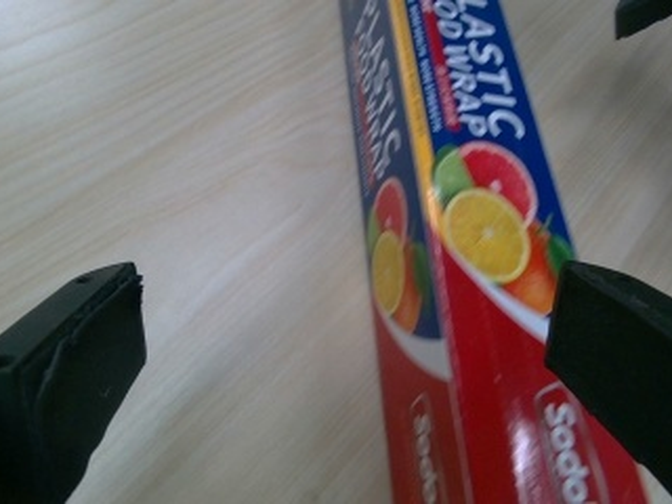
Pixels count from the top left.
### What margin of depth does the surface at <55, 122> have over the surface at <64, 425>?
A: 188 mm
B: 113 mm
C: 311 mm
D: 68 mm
B: 113 mm

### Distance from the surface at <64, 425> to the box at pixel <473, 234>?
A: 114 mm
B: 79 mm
A: 114 mm

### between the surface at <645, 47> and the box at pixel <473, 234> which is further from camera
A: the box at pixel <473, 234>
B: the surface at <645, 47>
B: the surface at <645, 47>

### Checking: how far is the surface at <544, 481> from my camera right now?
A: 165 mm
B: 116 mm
B: 116 mm

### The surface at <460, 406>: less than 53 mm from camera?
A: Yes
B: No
B: No

